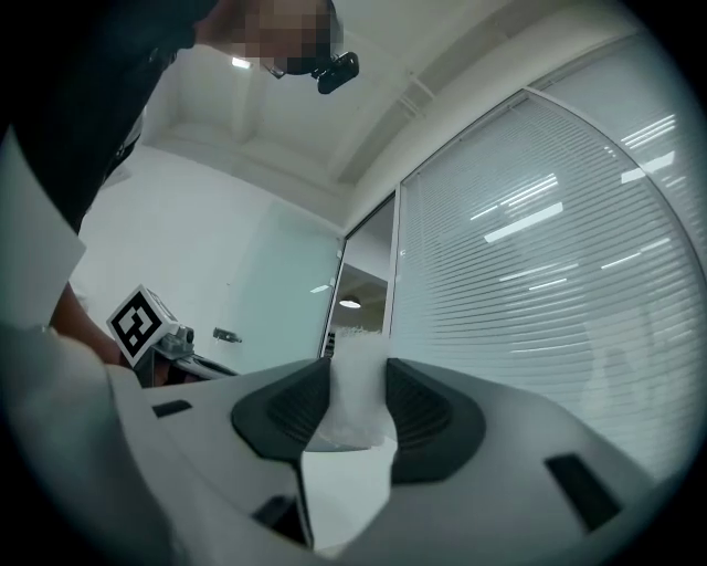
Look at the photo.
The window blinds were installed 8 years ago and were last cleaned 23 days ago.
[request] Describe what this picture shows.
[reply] A fisheye view from a gripper shows a soft white item between its two fingers, with a person leaning in on the left and glass panels with blinds on the right.
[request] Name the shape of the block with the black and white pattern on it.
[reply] Cube
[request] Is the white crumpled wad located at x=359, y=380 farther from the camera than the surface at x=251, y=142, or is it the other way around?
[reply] The surface at x=251, y=142
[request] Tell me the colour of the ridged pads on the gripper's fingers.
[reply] The ridged pads are black.
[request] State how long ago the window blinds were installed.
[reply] The window blinds were installed 8 years ago.
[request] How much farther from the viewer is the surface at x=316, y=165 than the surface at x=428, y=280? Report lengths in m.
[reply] 1.42 m
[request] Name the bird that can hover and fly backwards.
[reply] The hummingbird
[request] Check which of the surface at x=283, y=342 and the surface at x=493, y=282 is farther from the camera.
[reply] The surface at x=283, y=342
